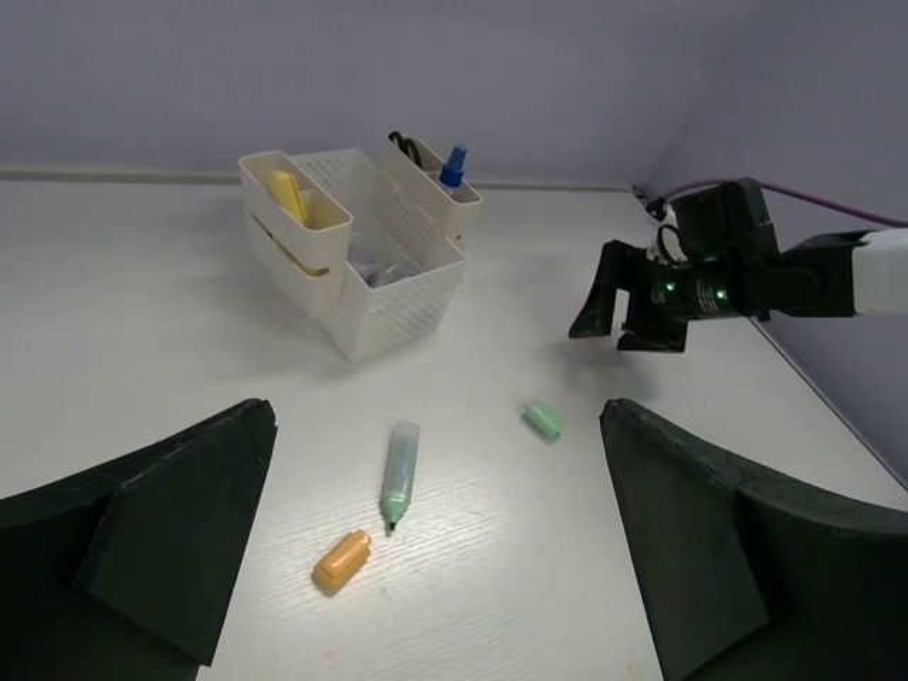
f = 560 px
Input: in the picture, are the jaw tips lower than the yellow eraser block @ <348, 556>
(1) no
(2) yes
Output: 1
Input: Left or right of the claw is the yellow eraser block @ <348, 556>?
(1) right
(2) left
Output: 2
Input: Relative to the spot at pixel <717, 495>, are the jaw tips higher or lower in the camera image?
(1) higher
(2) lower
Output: 1
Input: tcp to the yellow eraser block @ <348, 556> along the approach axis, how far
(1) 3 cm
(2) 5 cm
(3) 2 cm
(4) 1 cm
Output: 2
